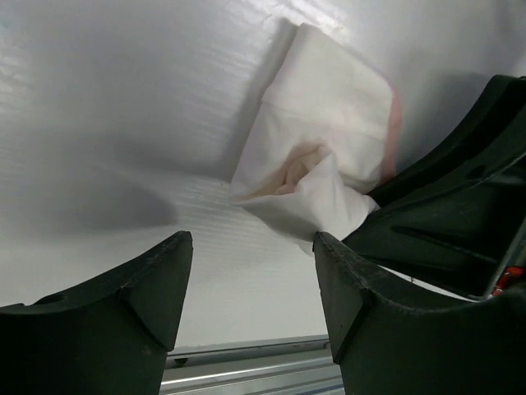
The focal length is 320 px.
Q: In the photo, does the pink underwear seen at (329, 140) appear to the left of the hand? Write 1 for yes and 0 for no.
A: 0
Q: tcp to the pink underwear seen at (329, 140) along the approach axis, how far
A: approximately 4.2 centimeters
